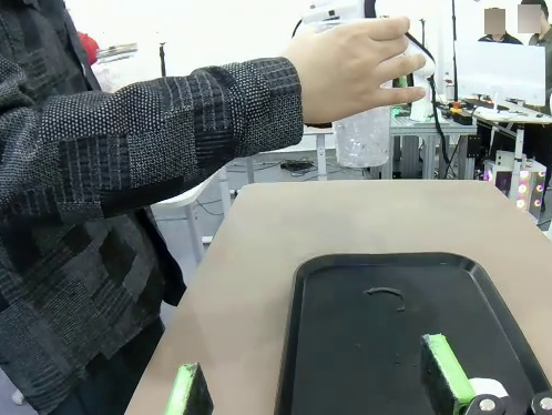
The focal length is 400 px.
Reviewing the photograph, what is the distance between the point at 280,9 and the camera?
3185mm

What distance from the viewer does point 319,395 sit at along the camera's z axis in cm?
35.0

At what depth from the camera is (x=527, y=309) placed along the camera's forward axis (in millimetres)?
427

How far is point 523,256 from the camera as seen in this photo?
54.0cm

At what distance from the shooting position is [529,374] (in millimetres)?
325

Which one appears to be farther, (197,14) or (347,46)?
(197,14)

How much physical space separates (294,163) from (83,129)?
12.361 ft

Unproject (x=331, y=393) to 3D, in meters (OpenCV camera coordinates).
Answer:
(0.052, 0.176, 0.351)

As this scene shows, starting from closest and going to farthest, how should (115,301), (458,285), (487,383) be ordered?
1. (487,383)
2. (115,301)
3. (458,285)

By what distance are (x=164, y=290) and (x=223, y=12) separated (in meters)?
3.212

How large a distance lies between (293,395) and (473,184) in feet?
2.260

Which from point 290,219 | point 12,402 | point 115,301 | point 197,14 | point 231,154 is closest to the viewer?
point 231,154

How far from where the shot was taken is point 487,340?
1.274 feet

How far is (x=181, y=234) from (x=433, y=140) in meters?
1.758

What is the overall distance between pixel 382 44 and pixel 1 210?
338 millimetres

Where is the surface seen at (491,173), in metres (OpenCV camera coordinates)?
(1.386, -0.237, 2.335)

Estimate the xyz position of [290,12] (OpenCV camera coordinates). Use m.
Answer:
(0.110, -1.681, 3.193)

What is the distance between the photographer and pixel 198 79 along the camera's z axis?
29.4 cm

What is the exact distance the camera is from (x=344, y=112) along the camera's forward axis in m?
0.340

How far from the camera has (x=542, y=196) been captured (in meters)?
2.395

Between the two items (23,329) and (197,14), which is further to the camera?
(197,14)

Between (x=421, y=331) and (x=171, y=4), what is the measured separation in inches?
139.81
